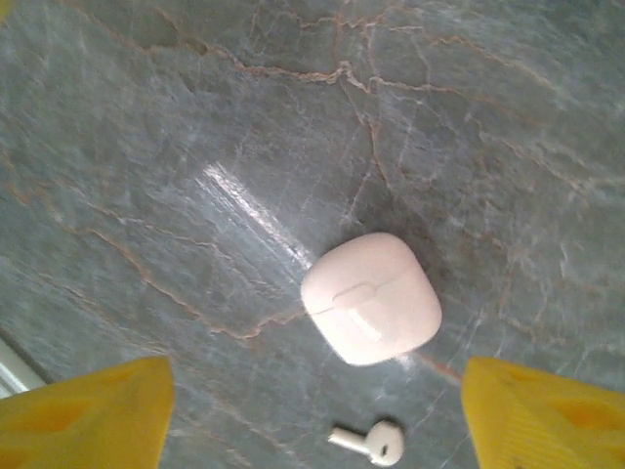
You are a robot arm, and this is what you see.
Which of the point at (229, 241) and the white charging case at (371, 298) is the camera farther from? the point at (229, 241)
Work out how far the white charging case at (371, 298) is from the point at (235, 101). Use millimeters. approximately 91 millimeters
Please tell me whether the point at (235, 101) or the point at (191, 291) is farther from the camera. the point at (191, 291)
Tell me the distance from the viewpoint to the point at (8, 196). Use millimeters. approximately 198 millimeters
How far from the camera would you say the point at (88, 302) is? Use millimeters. approximately 201 millimeters
